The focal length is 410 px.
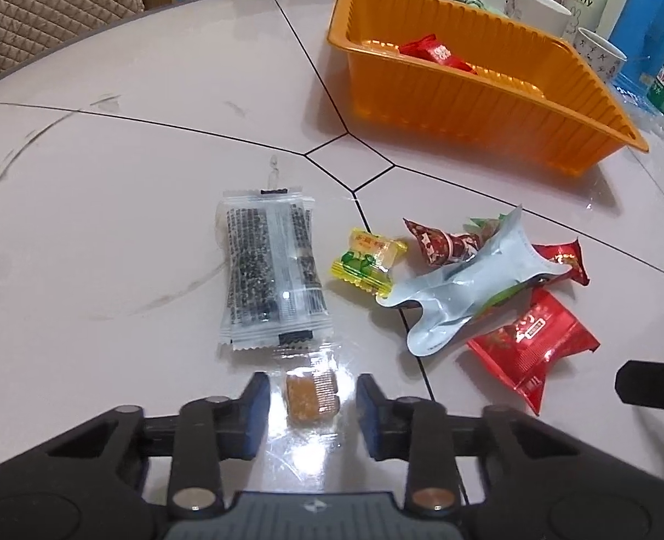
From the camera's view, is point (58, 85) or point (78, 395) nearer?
point (78, 395)

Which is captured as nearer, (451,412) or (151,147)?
(451,412)

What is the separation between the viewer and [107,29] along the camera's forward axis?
0.371 metres

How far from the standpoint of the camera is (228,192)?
0.708ft

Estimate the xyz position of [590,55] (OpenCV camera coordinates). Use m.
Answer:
(0.368, -0.303, 0.432)

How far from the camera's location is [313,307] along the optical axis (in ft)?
0.582

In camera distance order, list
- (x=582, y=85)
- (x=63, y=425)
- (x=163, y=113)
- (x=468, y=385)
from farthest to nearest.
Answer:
1. (x=582, y=85)
2. (x=163, y=113)
3. (x=468, y=385)
4. (x=63, y=425)

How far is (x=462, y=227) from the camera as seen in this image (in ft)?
0.829

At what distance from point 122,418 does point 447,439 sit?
7.5cm

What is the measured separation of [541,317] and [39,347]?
25.5 centimetres

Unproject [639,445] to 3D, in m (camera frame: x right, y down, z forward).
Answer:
(0.192, 0.106, 0.181)

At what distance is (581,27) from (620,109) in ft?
1.118

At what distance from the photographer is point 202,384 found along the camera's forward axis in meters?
0.174

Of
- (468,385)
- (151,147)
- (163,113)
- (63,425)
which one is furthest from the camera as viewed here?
(163,113)

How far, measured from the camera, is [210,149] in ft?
0.855

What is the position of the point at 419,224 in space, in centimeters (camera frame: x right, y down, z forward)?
(4.9, -2.6, 22.7)

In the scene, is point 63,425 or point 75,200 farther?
point 75,200

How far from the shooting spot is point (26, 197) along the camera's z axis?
0.713ft

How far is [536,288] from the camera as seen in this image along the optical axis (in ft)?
0.673

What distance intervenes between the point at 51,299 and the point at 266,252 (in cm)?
12.3

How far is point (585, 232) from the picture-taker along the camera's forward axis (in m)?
0.275

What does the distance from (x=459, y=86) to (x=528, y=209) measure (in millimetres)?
102

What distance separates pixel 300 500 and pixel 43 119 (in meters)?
0.355
